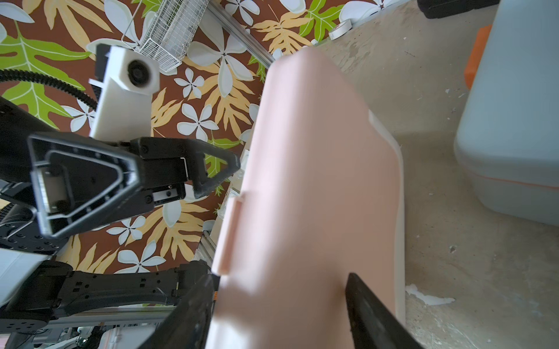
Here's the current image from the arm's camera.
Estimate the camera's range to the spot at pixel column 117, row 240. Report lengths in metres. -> 0.630 metres
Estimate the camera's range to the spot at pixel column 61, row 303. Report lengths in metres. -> 0.347 metres
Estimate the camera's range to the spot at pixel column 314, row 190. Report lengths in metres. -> 0.093 metres
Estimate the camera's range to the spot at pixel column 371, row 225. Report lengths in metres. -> 0.135 metres
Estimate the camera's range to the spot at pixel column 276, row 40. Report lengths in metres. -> 0.758 metres
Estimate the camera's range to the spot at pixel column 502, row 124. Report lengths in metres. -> 0.133 metres
